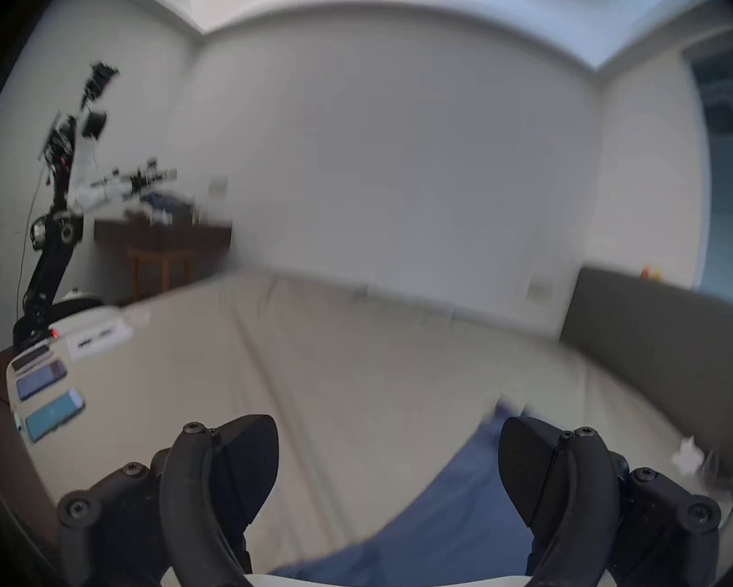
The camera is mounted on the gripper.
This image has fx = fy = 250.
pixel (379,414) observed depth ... 49.7 cm.
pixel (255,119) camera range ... 134.1 cm.
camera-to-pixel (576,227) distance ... 120.0 cm.
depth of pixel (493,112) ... 113.5 cm.
